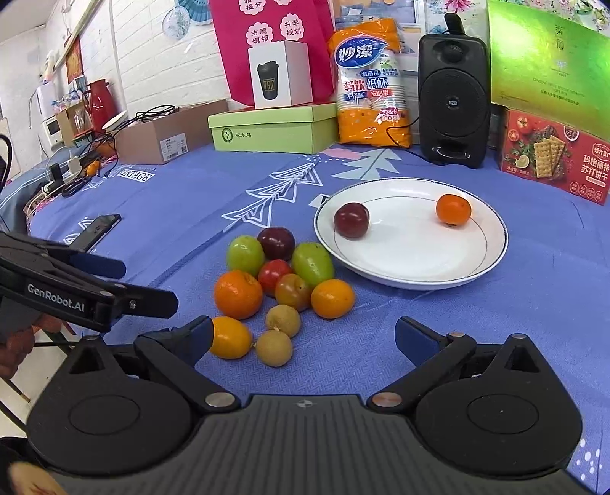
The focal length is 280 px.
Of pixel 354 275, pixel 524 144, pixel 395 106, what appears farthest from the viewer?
pixel 395 106

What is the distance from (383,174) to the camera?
41.4 centimetres

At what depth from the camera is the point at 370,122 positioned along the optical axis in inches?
19.05

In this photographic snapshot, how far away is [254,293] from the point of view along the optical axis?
0.214 meters

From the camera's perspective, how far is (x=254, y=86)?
0.530 metres

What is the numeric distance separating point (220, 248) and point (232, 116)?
38.6cm

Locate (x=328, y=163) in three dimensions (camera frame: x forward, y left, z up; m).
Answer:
(0.472, -0.039, 0.143)

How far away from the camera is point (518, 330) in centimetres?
16.9

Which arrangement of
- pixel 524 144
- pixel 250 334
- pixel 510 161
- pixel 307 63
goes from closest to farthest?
pixel 250 334 → pixel 524 144 → pixel 510 161 → pixel 307 63

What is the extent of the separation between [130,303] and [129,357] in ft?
0.281

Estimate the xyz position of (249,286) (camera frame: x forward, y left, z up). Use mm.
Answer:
(215, 43, -30)

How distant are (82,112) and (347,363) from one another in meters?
1.627

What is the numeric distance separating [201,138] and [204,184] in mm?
318

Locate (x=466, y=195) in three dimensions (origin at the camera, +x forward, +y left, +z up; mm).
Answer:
(298, -192, 63)

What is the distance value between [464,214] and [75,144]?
5.020 ft

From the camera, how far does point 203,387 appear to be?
2.36 inches

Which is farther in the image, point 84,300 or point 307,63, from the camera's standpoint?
point 307,63

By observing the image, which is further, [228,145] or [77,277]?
[228,145]

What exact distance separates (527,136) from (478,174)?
0.375 feet

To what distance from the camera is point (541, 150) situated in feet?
1.032

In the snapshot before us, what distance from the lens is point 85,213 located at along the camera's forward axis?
1.492ft

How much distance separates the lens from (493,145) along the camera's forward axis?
45.5 centimetres

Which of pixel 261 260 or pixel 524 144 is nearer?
pixel 261 260
